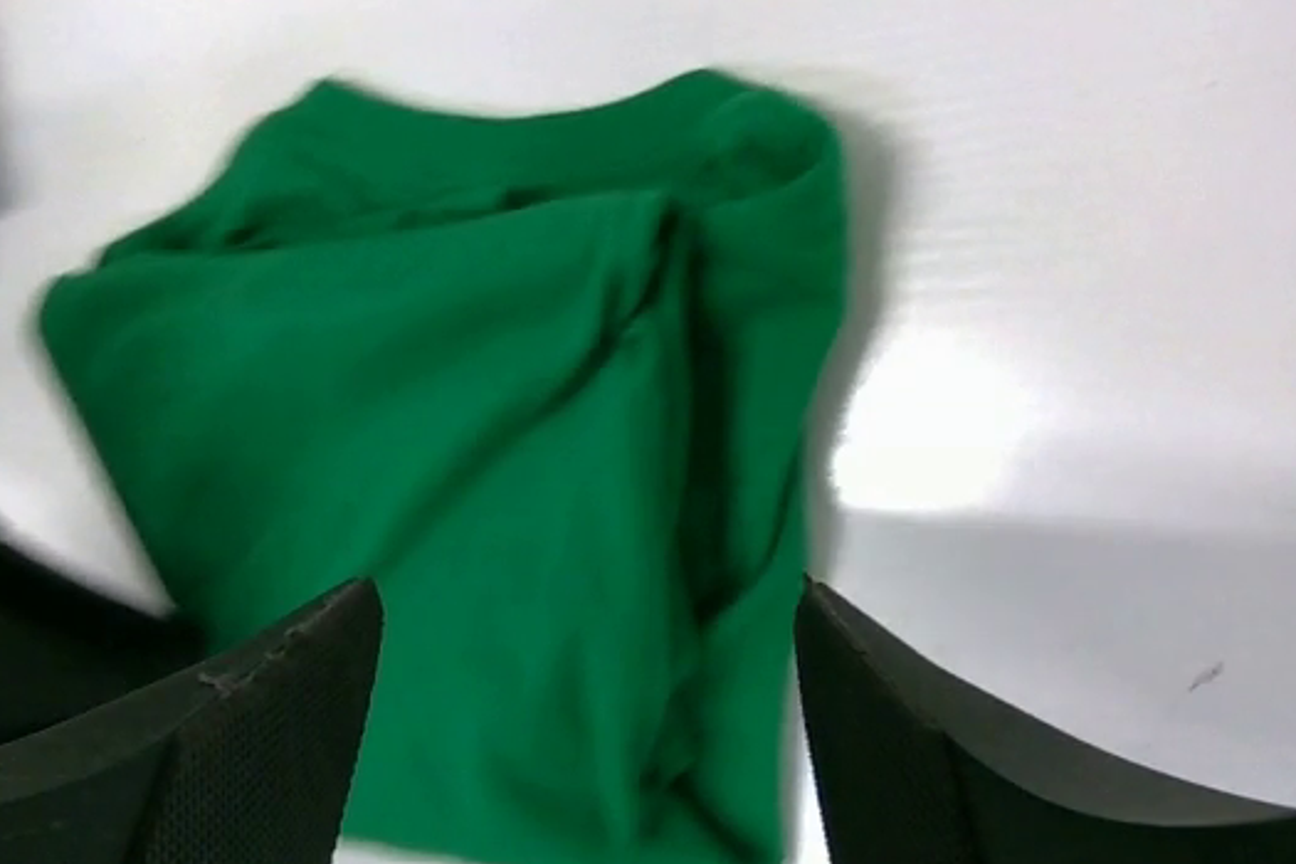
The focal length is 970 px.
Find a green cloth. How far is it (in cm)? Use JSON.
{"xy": [482, 364], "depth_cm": 23.9}
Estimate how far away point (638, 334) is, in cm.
22.1
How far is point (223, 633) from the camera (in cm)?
30.2
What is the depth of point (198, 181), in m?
0.33
